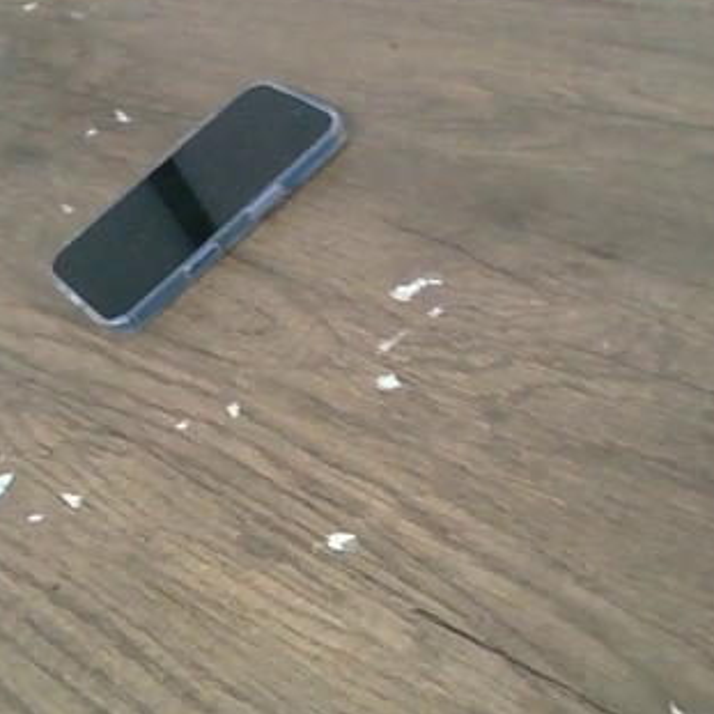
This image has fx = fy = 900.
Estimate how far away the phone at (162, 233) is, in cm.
43.8
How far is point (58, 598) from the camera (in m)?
0.339
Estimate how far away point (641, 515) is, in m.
0.284
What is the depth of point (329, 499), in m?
0.325
